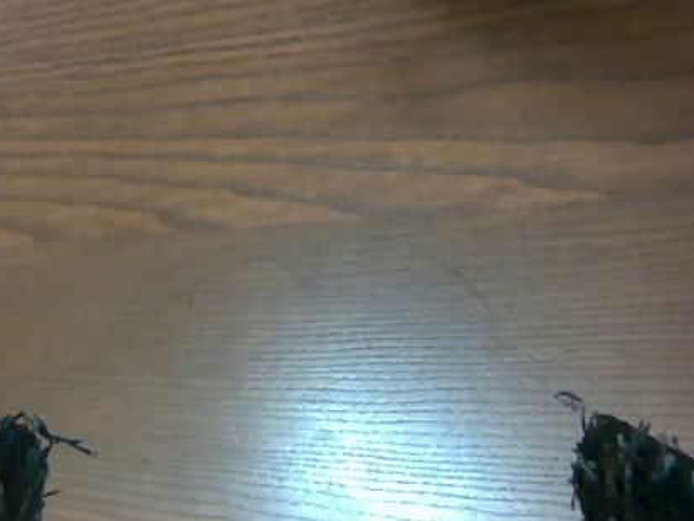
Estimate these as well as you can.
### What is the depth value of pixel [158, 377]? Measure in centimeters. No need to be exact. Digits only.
28

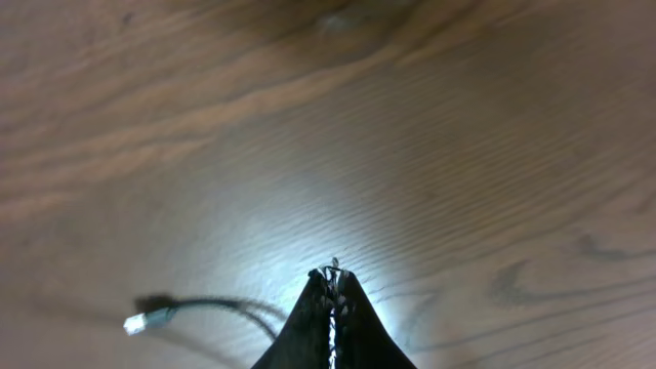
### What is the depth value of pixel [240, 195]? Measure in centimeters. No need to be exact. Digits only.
25

